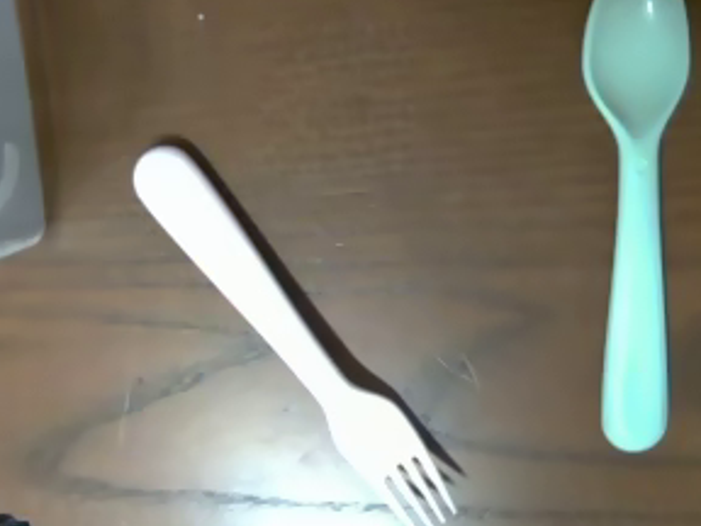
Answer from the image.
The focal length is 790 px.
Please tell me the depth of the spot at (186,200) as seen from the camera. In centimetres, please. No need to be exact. 27
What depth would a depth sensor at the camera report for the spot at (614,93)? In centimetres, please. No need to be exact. 25
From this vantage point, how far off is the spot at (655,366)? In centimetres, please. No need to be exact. 26
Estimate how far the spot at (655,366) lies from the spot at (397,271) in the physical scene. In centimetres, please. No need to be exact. 9
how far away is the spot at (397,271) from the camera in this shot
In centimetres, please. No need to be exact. 27
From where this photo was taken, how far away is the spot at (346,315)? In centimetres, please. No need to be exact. 27
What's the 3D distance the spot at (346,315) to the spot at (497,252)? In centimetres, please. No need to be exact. 6
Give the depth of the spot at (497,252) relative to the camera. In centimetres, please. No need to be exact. 26
